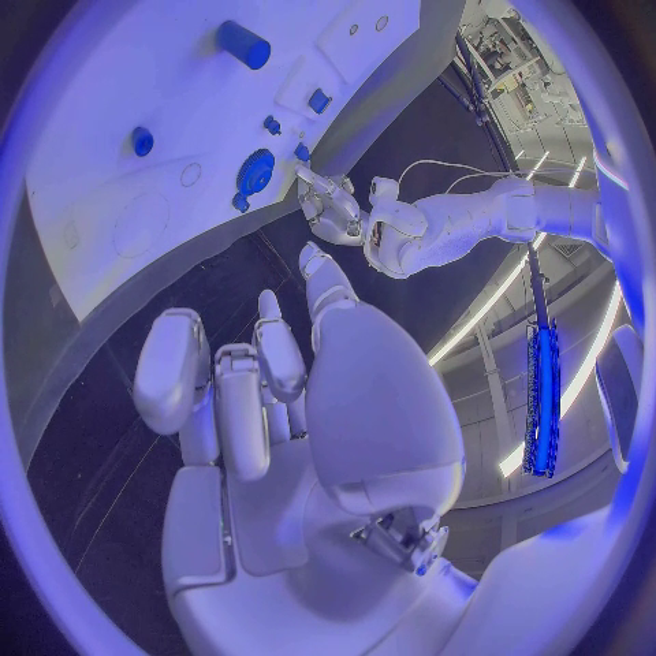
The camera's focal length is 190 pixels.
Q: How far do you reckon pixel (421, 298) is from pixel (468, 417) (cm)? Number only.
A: 213.8
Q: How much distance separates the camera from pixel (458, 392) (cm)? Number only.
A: 214.1
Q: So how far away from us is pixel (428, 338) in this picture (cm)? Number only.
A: 119.3
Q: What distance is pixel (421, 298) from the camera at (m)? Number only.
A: 1.062
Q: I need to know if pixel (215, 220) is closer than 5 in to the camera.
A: Nope
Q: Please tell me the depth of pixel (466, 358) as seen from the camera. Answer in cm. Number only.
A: 218.1
